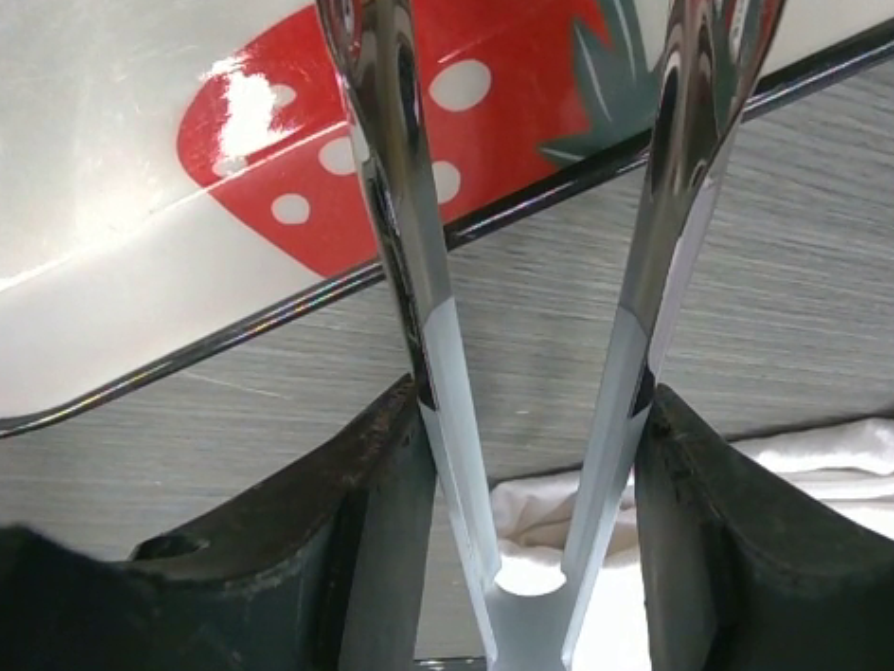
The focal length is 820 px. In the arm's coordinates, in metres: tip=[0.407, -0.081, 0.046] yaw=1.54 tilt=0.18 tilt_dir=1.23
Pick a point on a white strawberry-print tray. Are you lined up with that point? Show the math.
White strawberry-print tray: pixel (50, 171)
Spot straight below the gripper: (506, 268)
Offset right in the image ≈ -0.068 m
Offset up in the image ≈ 0.042 m
Image right, in the arm's axes = (cos(yaw), sin(yaw)) = (cos(1.54), sin(1.54)) = (0.031, 1.000)
Image up, in the arm's axes = (-sin(yaw), cos(yaw)) = (-1.000, 0.031)
Move = offset right · image right + offset up · image up = -0.068 · (0.031, 1.000) + 0.042 · (-1.000, 0.031) = (-0.044, -0.067) m
Target = tip + move = (0.407, -0.081) + (-0.044, -0.067) = (0.363, -0.148) m
Length of the move = √((-0.044)² + (-0.067)²) = 0.080 m
Lined up (within 0.02 m)? 0.080 ≥ 0.02, so no
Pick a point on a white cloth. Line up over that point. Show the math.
White cloth: pixel (881, 467)
Spot straight below the gripper: (506, 268)
Offset right in the image ≈ 0.114 m
Offset up in the image ≈ -0.109 m
Image right, in the arm's axes = (cos(yaw), sin(yaw)) = (cos(1.54), sin(1.54)) = (0.031, 1.000)
Image up, in the arm's axes = (-sin(yaw), cos(yaw)) = (-1.000, 0.031)
Move = offset right · image right + offset up · image up = 0.114 · (0.031, 1.000) + (-0.109) · (-1.000, 0.031) = (0.113, 0.111) m
Target = tip + move = (0.407, -0.081) + (0.113, 0.111) = (0.520, 0.030) m
Length of the move = √(0.113² + 0.111²) = 0.158 m
Lined up before the move (within 0.02 m)? 0.158 ≥ 0.02, so no
